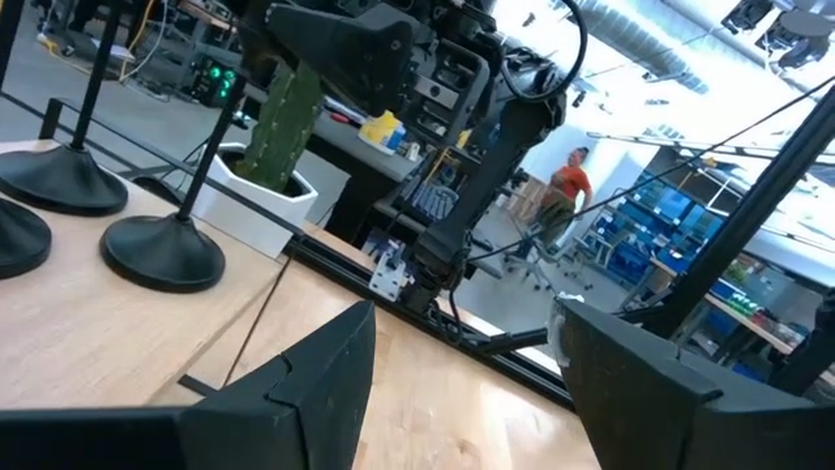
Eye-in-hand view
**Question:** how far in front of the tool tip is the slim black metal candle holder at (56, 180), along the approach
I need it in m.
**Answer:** ~0.149m.

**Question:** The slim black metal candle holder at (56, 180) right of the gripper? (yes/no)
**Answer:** No.

